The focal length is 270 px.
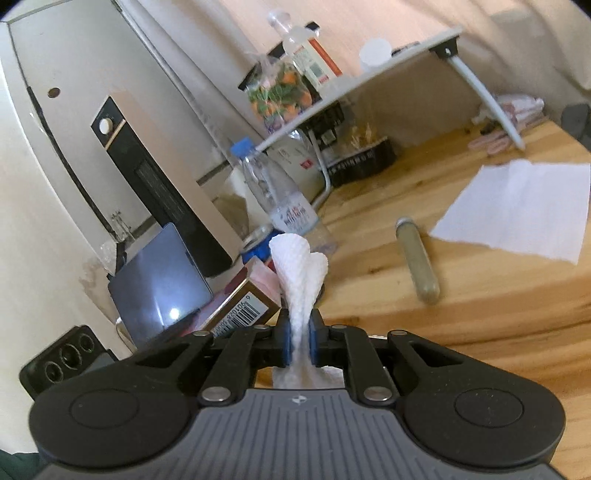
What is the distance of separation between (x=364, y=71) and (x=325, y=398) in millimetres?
392

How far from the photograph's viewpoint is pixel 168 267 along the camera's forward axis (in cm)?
48.8

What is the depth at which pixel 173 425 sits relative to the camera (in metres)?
0.043

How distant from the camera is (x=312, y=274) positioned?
0.138 m

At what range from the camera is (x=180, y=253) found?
0.485 metres

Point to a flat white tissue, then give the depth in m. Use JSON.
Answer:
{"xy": [517, 207], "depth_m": 0.229}

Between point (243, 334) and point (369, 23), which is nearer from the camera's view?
point (243, 334)

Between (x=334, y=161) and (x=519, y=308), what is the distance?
590mm

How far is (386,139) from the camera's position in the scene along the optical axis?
23.36 inches

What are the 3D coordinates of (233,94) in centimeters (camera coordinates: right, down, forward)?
(-18.2, -44.4, 67.5)

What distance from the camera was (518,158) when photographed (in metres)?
0.284

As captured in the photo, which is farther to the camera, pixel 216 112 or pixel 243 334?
pixel 216 112

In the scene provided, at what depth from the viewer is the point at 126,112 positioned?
18.33 inches

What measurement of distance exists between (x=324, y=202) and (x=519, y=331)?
1.923 feet

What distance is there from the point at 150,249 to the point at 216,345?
49.6 centimetres

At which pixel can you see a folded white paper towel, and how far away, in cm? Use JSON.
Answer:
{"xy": [301, 273], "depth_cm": 13.4}

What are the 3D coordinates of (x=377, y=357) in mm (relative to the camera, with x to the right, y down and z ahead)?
(23, 31, 72)

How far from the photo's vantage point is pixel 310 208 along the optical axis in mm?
408

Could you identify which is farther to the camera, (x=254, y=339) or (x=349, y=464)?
(x=254, y=339)

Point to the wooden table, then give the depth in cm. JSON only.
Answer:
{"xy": [462, 314], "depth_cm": 19.3}

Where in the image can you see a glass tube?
[417,259]
